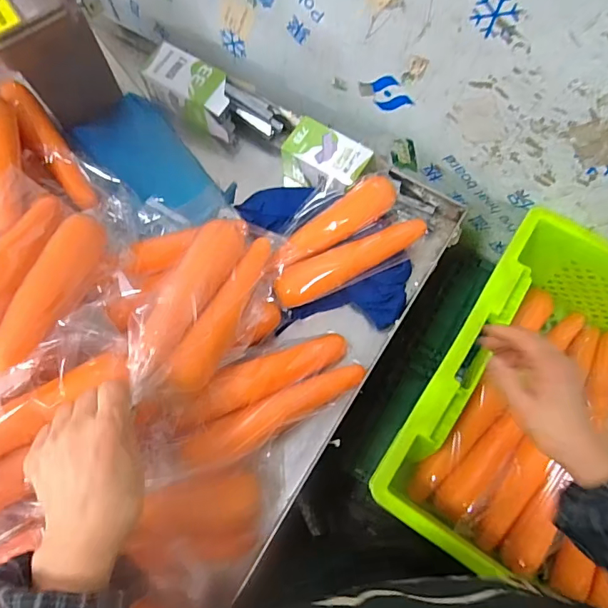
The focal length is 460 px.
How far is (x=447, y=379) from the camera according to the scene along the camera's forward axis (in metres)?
0.518

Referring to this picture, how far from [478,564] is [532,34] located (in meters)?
0.510

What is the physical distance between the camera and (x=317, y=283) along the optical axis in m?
0.537

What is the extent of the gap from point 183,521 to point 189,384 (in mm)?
126

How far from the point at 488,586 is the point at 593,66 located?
44.0cm

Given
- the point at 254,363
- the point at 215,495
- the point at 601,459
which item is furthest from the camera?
the point at 254,363

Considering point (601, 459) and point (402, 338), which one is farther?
point (402, 338)

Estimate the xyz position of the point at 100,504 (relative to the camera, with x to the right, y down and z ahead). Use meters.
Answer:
(-0.139, 0.137, 0.315)

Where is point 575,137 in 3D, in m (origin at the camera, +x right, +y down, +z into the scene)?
(0.285, -0.175, 0.484)

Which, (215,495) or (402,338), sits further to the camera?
(402,338)

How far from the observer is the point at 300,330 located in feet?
1.881

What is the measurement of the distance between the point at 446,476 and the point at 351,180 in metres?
0.396

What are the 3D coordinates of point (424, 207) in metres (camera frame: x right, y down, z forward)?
(0.157, -0.126, 0.603)

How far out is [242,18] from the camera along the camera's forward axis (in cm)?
60.9

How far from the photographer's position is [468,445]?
59.1 centimetres

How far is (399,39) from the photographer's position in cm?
50.2

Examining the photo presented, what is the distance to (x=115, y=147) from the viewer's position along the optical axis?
24.35 inches

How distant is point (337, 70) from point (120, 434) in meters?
0.504

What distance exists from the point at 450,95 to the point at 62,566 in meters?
0.567

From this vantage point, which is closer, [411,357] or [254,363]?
[254,363]

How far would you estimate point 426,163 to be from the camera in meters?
0.639

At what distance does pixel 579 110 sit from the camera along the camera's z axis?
45.6 cm

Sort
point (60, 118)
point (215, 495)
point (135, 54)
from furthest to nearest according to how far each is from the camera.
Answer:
point (135, 54), point (60, 118), point (215, 495)
